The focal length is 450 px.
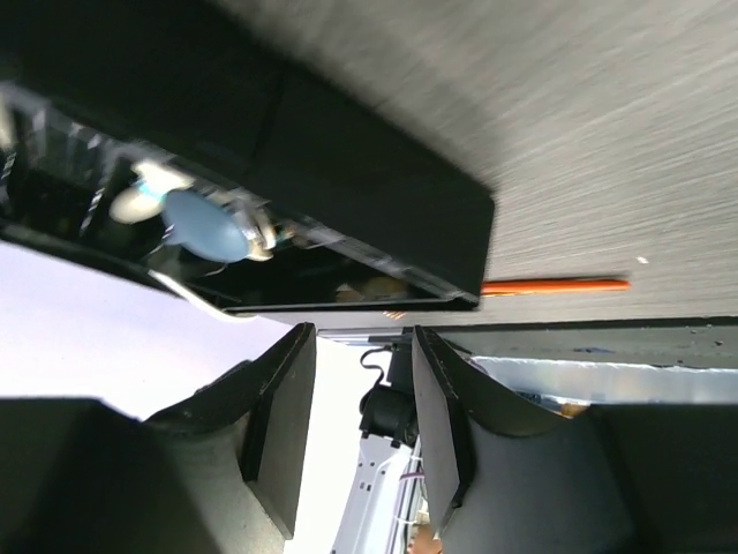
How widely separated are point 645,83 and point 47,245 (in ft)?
1.22

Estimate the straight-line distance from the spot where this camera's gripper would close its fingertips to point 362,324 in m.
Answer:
0.52

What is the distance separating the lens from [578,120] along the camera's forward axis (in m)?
0.14

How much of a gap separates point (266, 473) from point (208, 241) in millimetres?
131

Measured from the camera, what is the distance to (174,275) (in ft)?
1.16

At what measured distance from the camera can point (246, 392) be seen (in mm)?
87

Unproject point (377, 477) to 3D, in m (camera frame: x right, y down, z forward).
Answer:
(0.009, 0.263, 0.590)

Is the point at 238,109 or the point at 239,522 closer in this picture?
the point at 239,522

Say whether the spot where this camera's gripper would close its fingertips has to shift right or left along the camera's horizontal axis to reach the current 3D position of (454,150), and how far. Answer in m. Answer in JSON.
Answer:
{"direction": "right", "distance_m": 0.035}

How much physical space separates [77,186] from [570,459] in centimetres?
33.7

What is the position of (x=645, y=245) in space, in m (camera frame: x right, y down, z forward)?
(0.128, -0.015, 0.209)

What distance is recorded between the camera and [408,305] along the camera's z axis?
0.21m

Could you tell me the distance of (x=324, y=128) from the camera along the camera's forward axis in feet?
0.48

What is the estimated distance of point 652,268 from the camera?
9.09 inches

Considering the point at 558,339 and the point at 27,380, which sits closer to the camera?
the point at 558,339

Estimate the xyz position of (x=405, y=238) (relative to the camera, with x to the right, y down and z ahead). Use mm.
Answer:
(12, -13, 160)

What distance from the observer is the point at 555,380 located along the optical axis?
0.67 m

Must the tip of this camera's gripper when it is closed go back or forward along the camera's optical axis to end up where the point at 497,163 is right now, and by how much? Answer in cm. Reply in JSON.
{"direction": "forward", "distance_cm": 2.5}

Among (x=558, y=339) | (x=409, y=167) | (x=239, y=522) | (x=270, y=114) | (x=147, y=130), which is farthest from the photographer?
(x=558, y=339)

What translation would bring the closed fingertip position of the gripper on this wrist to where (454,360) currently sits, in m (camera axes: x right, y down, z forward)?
(0.023, 0.002, -0.041)

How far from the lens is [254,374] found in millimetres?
97

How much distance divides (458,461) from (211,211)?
0.463ft

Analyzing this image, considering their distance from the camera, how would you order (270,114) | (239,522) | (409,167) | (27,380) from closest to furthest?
(239,522) < (270,114) < (409,167) < (27,380)

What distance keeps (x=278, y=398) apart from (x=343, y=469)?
95.9 cm

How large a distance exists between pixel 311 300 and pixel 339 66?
0.524 ft

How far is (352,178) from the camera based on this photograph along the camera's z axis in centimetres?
15.0
